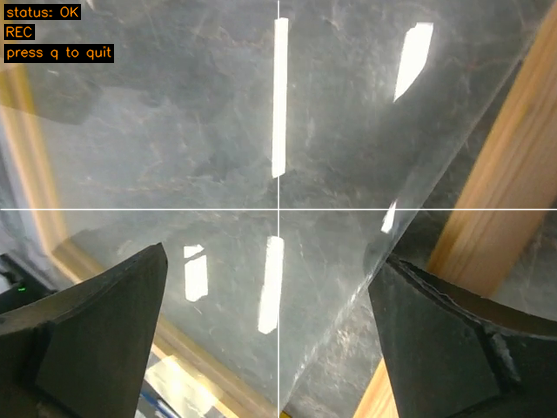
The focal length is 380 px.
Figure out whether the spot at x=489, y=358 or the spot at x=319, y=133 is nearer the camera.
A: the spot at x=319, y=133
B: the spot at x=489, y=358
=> B
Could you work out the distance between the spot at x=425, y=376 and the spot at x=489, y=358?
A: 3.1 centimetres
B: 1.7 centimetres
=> A
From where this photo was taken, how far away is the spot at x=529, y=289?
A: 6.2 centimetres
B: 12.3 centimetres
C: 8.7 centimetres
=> B
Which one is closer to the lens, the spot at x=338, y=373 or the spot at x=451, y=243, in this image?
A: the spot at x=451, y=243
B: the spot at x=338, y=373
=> A
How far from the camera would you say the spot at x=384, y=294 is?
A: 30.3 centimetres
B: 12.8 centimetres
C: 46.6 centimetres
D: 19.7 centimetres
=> B
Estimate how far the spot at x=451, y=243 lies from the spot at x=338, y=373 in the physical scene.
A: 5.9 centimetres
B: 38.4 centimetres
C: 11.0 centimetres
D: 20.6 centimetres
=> C
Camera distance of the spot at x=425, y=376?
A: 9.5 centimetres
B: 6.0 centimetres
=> A
